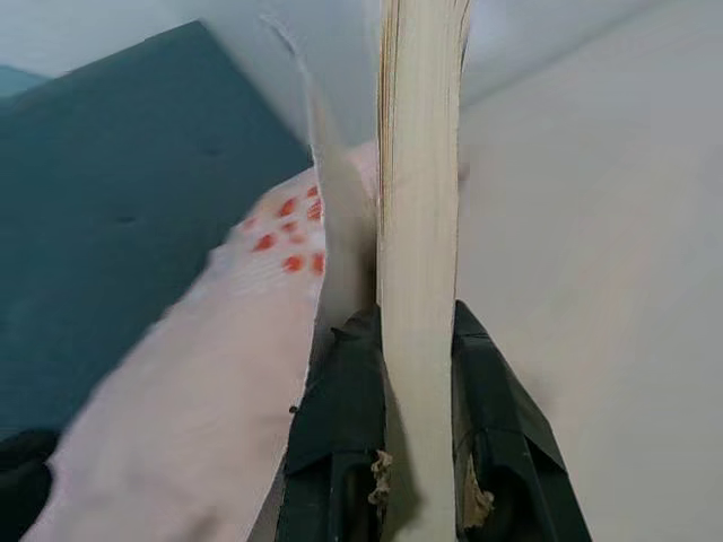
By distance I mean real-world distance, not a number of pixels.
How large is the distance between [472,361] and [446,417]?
1.0 centimetres

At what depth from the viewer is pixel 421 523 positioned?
0.242 feet

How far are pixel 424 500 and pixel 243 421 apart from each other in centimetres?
27.6

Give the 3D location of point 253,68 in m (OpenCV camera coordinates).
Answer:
(-0.206, -0.380, 0.871)

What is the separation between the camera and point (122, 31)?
2.727 feet

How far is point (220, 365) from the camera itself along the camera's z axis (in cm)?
35.9

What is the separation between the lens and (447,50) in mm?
102

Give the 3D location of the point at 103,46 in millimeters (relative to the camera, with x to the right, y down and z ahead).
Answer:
(-459, -391, 807)

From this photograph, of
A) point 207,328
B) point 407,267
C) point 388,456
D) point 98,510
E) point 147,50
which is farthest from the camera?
point 147,50

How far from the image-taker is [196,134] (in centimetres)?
78.9

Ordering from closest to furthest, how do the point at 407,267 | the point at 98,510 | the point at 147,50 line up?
the point at 407,267 < the point at 98,510 < the point at 147,50

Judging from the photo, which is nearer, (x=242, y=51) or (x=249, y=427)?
(x=249, y=427)

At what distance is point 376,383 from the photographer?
0.232 feet

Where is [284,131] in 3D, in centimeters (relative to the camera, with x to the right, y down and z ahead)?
(-15.7, -27.4, 92.8)

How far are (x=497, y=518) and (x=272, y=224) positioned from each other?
1.506 feet

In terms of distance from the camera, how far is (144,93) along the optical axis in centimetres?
76.2

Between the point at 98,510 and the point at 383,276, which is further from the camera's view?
the point at 98,510

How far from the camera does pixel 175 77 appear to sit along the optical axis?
79.5 centimetres

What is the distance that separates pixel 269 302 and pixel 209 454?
0.141 meters

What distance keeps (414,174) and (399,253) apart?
1.8cm

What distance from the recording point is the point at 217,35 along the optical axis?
33.72 inches

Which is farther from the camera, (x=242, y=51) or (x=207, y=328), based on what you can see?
(x=242, y=51)

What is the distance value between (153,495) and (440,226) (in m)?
0.292
